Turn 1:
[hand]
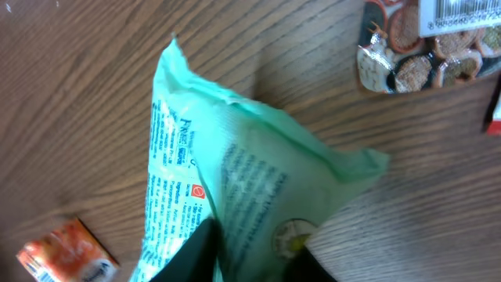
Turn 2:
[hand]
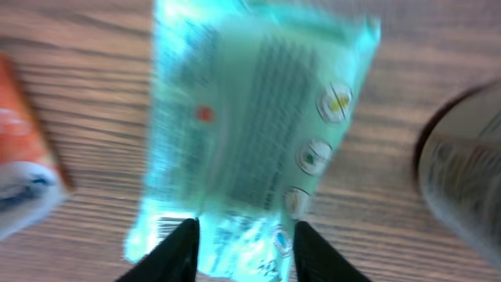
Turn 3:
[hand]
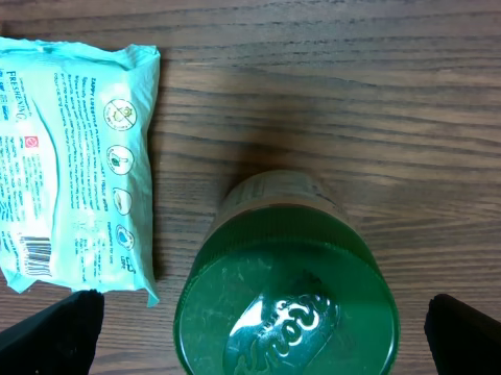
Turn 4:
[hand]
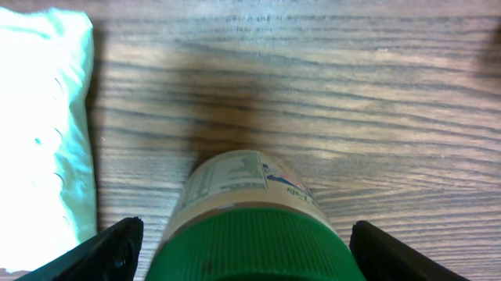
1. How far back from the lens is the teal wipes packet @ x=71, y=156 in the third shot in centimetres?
15.2 cm
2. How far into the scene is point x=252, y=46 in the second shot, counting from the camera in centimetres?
10.3 cm
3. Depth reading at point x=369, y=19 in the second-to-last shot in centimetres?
14.9 cm
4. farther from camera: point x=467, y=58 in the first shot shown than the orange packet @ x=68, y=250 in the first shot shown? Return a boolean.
False
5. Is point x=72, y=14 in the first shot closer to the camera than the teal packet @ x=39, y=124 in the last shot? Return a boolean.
False
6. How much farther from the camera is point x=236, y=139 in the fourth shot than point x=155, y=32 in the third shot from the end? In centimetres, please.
2.1 cm
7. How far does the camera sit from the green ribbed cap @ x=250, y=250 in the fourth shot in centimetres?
5.9 cm
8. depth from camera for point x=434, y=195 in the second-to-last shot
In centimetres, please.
16.7 cm
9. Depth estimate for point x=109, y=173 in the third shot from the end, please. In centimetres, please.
12.6 cm
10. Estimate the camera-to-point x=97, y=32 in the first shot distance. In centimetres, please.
21.4 cm
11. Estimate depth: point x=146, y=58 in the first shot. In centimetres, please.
20.4 cm
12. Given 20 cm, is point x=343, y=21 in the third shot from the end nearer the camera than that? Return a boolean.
True
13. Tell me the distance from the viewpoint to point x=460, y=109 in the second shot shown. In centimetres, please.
9.9 cm
